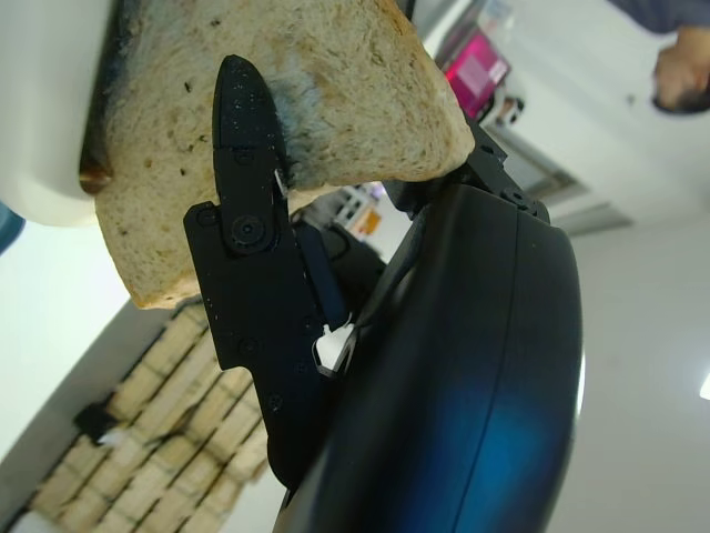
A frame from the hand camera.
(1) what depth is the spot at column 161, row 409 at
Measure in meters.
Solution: 2.70 metres
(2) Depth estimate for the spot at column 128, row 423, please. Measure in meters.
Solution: 2.61 metres
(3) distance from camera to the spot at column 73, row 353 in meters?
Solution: 0.53 metres
